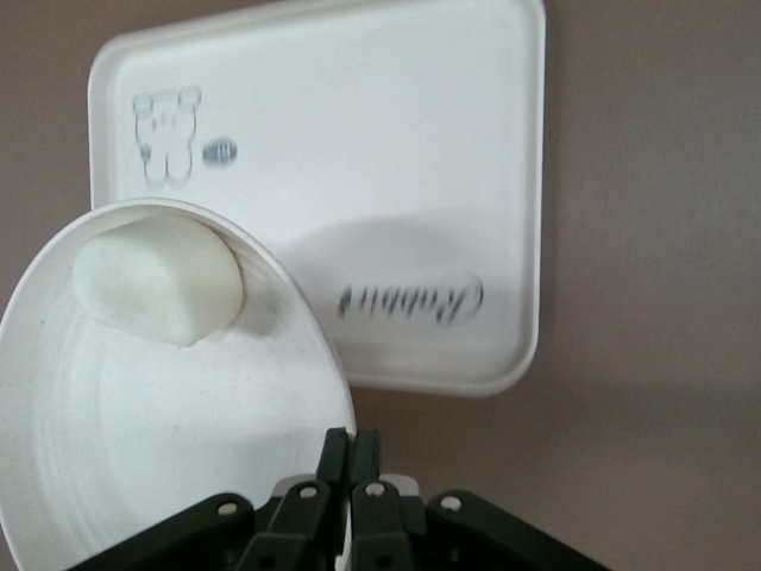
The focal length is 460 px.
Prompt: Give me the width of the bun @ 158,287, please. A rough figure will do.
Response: Approximately 2 inches.

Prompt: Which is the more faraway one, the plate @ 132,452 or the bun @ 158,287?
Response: The plate.

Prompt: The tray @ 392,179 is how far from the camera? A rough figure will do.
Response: Approximately 10 inches.

